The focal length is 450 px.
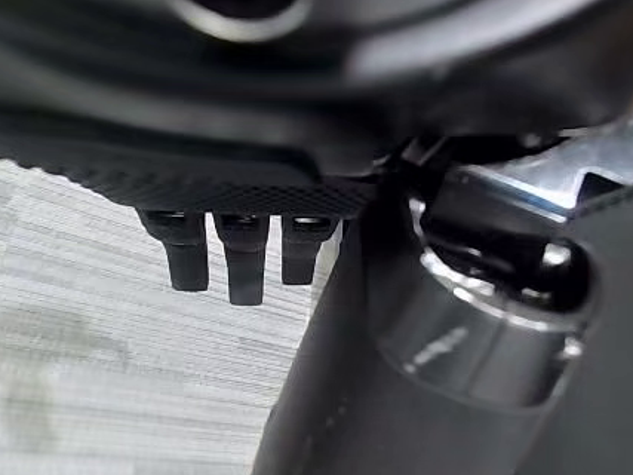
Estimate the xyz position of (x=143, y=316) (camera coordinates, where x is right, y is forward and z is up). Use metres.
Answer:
(-0.251, 0.632, -0.115)

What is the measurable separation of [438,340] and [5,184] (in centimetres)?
68.4

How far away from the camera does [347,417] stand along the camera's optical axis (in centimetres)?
7.1

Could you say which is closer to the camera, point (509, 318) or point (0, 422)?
point (509, 318)

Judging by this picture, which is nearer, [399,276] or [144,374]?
[399,276]

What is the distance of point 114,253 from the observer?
2.099ft

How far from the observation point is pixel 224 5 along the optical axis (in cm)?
5.2

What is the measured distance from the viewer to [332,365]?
74 mm

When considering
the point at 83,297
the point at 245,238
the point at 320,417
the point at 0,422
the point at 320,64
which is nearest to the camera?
the point at 320,64

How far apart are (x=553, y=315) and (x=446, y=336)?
0.048 ft

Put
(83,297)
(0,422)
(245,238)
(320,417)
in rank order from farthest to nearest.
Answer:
(83,297) > (0,422) > (245,238) > (320,417)

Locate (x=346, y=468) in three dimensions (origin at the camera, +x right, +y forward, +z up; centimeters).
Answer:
(0.5, 7.2, -3.9)

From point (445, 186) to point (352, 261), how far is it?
19 millimetres

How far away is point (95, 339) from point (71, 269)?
10.0 centimetres

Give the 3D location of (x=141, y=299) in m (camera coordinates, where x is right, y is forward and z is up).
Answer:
(-0.254, 0.638, -0.090)

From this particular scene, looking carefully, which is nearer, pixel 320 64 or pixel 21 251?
pixel 320 64

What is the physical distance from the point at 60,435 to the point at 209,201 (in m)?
0.59

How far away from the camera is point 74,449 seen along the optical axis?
533mm

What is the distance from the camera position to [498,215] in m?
0.07

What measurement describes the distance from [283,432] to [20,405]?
58.8 cm

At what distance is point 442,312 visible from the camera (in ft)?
0.20

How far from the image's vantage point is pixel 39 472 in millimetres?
504

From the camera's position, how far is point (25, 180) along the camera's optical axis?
1.992 feet
